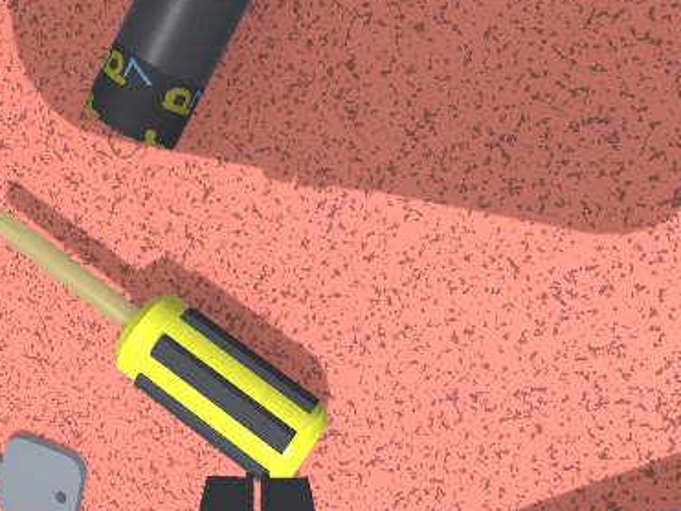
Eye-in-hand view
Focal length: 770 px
Which is further off, pixel (643, 258) or the key at (26, 478)?
(A) pixel (643, 258)
(B) the key at (26, 478)
B
Which is further off, pixel (41, 499) or the battery at (173, 37)?
(A) the battery at (173, 37)
(B) pixel (41, 499)
B
How far away does the screwdriver at (193, 366) sit from the point where this was shot?
(A) 0.190 metres
(B) 0.340 metres
A
At what distance from the camera does pixel (171, 201) appear?
(A) 0.444 metres
(B) 0.212 metres
B
Could you estimate how far pixel (217, 135) is from the camera?
(A) 0.312 metres
(B) 0.206 metres
B
Is pixel (237, 335) less than 0.1 metres away from where the picture was taken?
(A) No
(B) Yes
A
What distance is pixel (223, 177) from the camera at?
(A) 0.207 metres
(B) 0.697 metres
(C) 0.380 metres
A
